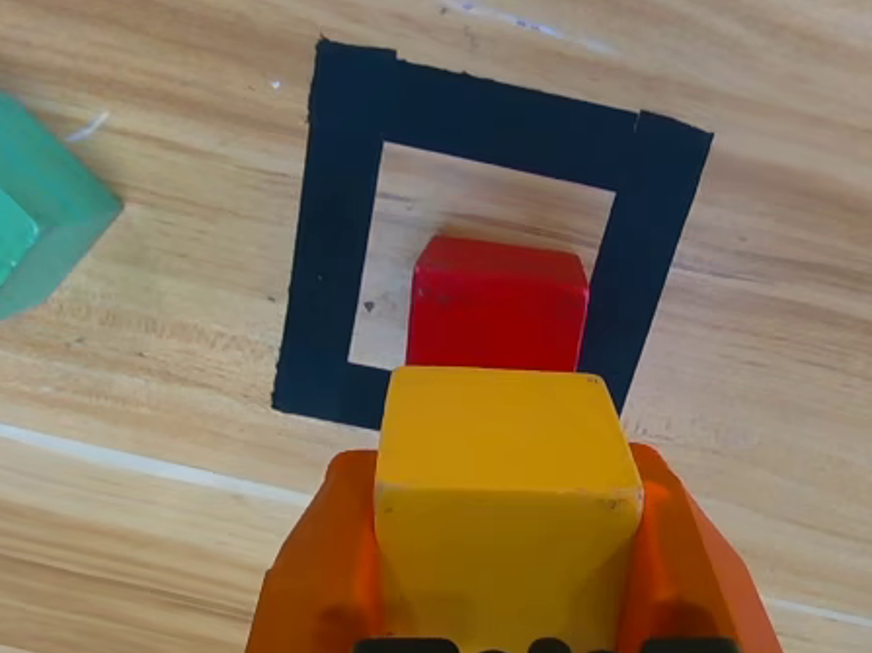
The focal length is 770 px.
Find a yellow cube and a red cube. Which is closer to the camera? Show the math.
Yellow cube: at (508, 480), depth ≈ 11.4 cm
Red cube: at (494, 305), depth ≈ 17.4 cm
Depths: 11.4 < 17.4
Answer: yellow cube
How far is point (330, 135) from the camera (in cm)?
20.0
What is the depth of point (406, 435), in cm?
12.3
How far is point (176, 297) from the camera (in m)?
0.221
